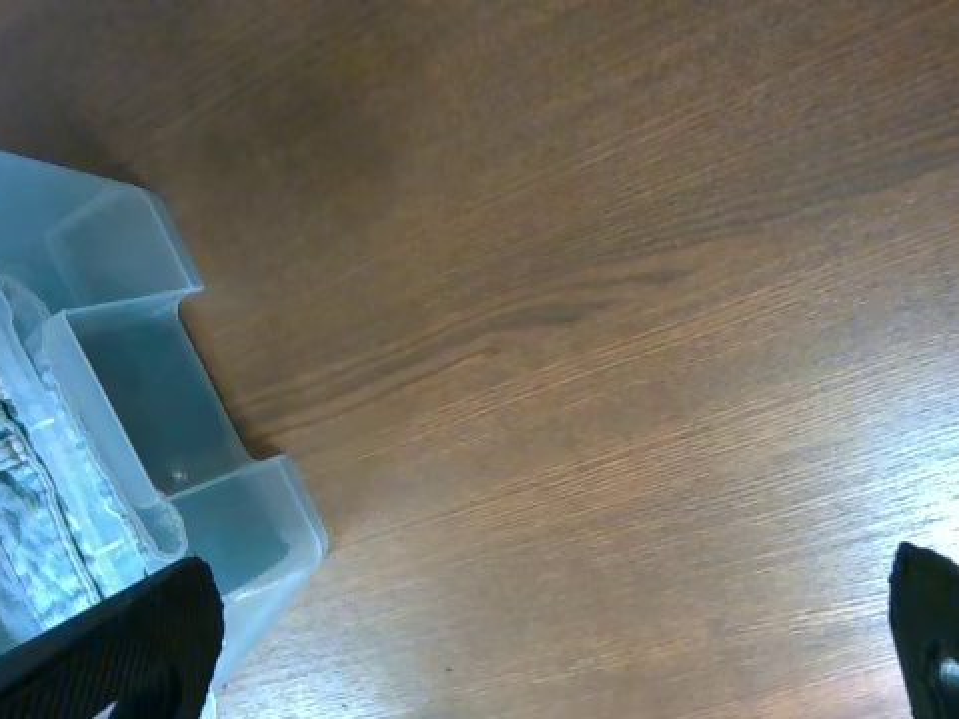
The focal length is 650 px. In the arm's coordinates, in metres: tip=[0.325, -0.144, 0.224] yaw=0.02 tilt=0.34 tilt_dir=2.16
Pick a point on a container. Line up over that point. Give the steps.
Container: pixel (10, 216)
Going straight down, the gripper lands at: (618, 361)
Offset right in the picture ≈ -0.289 m
Offset up in the picture ≈ 0.071 m
Picture right, in the arm's axes = (cos(yaw), sin(yaw)) = (cos(0.02), sin(0.02)) = (1.000, 0.020)
Picture up, in the arm's axes = (-sin(yaw), cos(yaw)) = (-0.020, 1.000)
Move = offset right × picture right + offset up × picture up = -0.289 × (1.000, 0.020) + 0.071 × (-0.020, 1.000) = (-0.290, 0.065) m
Target = tip + move = (0.325, -0.144) + (-0.290, 0.065) = (0.035, -0.079) m
Distance to move = √((-0.290)² + 0.065²) = 0.297 m
Lined up before the move (within 0.02 m)? 0.297 ≥ 0.02, so no
